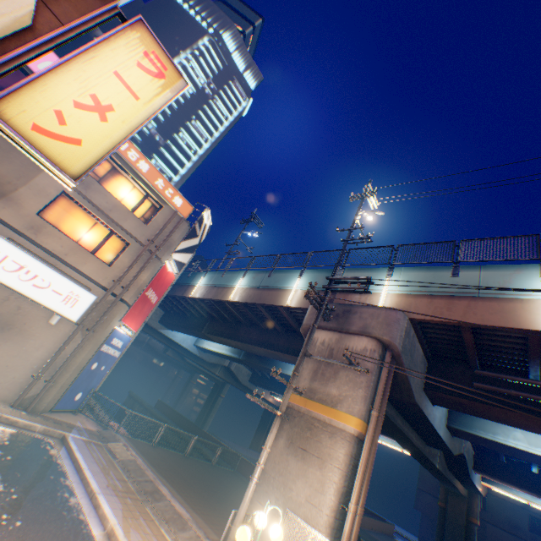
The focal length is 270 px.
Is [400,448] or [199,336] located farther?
[400,448]

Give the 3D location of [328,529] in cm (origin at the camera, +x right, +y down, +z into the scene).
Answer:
(160, 715, 747)

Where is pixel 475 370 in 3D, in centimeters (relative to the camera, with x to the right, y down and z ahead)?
(826, 404, 1091)

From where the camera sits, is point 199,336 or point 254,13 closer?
point 199,336

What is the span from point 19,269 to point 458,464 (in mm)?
29609

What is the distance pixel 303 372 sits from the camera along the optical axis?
10.8 meters

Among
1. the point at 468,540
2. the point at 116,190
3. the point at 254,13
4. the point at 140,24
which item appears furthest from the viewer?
the point at 254,13

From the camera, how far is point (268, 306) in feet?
56.1

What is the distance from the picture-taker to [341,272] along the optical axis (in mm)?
14055

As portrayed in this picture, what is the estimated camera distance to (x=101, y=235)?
14148 mm

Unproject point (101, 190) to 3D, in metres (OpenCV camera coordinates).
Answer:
(-8.52, -4.04, 13.67)

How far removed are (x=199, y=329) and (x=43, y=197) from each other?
15491mm

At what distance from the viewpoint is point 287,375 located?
23250 mm

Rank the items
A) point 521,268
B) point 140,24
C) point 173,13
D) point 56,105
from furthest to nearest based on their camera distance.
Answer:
point 173,13 → point 521,268 → point 140,24 → point 56,105

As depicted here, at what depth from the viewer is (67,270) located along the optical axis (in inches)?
496

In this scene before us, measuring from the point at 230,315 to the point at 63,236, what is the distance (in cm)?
1232

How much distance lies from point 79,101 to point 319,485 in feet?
36.0

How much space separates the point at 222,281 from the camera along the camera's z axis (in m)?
20.5

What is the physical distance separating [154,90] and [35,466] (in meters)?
11.0

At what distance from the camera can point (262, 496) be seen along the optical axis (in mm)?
8820

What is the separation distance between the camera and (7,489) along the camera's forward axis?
21.8ft

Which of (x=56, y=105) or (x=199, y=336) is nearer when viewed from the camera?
(x=56, y=105)

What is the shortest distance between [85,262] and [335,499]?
1394cm
